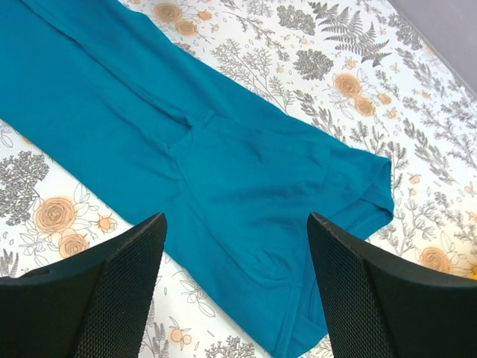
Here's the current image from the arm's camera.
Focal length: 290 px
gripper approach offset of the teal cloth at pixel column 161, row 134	19.0 centimetres.
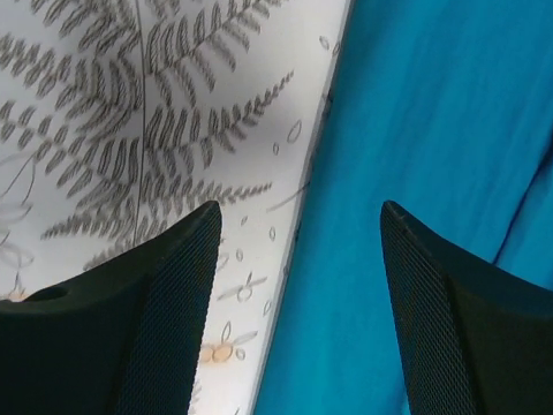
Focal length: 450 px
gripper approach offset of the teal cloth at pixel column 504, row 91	6.9 centimetres.
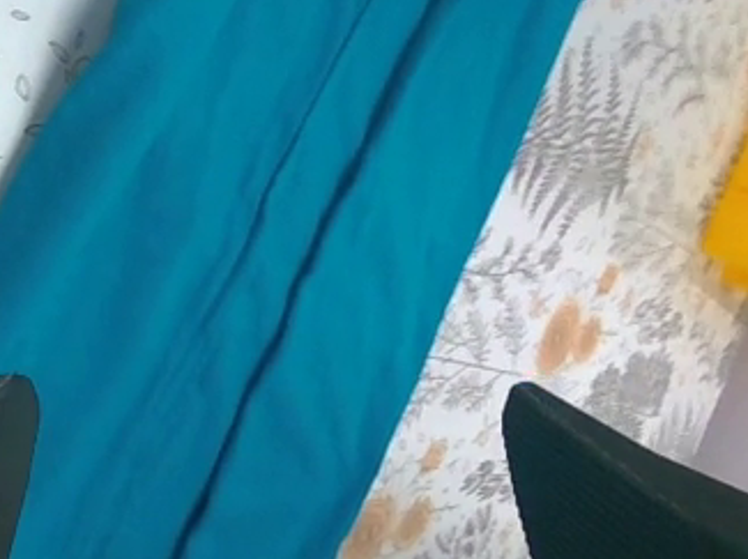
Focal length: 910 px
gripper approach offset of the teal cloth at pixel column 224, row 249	12.0 centimetres.
